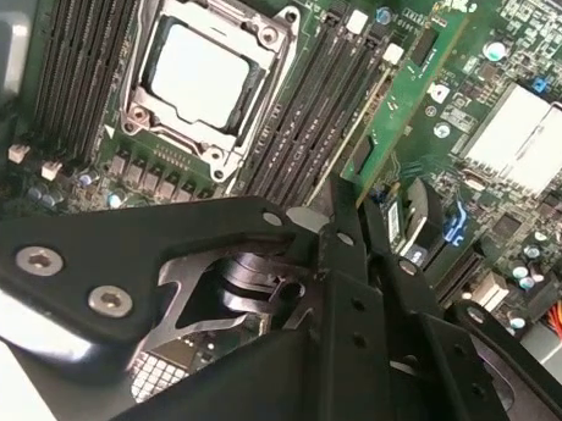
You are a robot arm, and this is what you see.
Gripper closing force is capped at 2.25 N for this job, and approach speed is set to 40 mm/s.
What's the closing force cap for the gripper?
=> The gripper closing force is capped at 2.25 N.
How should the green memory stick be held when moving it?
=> By its edges, without touching the contacts.
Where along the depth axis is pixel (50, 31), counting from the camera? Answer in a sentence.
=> Its depth is about 261mm.
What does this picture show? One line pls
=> A close-up wrist-camera view of a black gripper above a computer motherboard.
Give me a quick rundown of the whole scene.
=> A black gripper with metal screws and linkages reaches in over a green circuit board. The board has a square metal-framed processor area with rows of dark slots on both sides. A silver heatsink and assorted small components sit off to the right.
